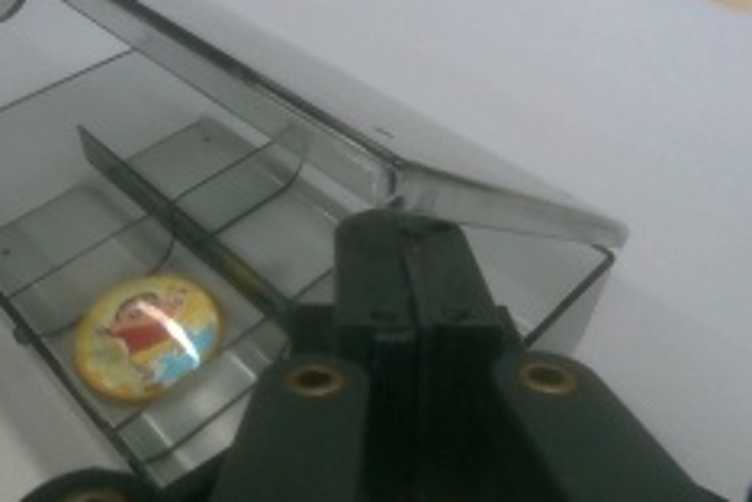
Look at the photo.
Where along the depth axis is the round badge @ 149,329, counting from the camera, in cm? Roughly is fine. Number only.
21

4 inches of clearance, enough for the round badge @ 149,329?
yes

